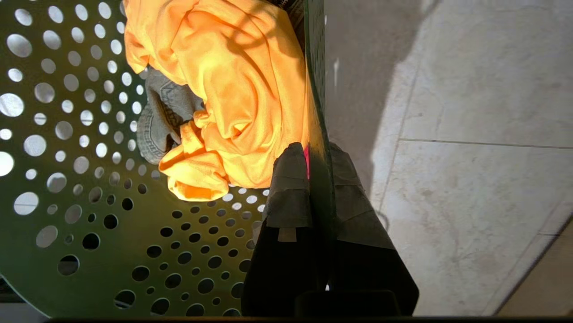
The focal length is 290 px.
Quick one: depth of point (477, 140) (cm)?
50.8
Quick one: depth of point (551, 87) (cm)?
45.0
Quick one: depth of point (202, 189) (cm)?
38.5
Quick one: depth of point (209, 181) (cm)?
36.9
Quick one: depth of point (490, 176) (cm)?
54.8
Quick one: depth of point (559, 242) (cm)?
61.4
